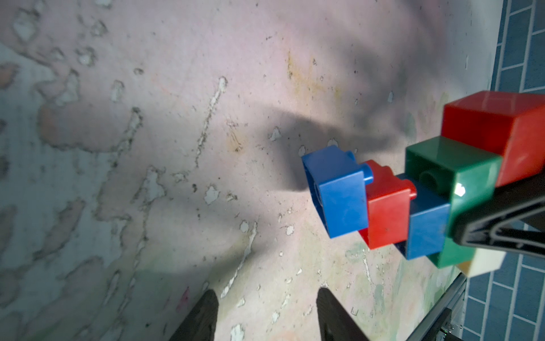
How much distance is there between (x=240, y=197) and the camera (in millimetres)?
99

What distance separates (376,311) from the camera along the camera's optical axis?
0.21 metres

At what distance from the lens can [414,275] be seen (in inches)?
10.88

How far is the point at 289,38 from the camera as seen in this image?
0.345 ft

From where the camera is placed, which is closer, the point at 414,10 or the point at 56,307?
the point at 56,307

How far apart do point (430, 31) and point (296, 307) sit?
0.30 meters

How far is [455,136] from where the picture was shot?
0.12 meters

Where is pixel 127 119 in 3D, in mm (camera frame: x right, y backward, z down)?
(-51, -70, -22)

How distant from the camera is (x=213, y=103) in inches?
3.41

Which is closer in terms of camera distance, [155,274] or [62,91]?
[62,91]

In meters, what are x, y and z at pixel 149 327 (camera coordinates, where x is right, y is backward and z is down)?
(-0.050, -0.081, 0.058)

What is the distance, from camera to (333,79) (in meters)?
0.13

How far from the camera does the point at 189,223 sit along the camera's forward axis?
86mm

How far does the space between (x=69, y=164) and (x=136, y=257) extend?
0.04m

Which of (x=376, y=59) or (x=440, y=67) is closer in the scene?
(x=376, y=59)

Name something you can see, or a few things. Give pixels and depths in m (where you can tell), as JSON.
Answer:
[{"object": "red brick", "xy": [495, 133]}, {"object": "green brick", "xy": [451, 174], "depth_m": 0.094}, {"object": "white brick", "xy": [483, 261], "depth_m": 0.118}]

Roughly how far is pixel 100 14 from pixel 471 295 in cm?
84.7

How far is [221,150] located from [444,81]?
1.089 ft
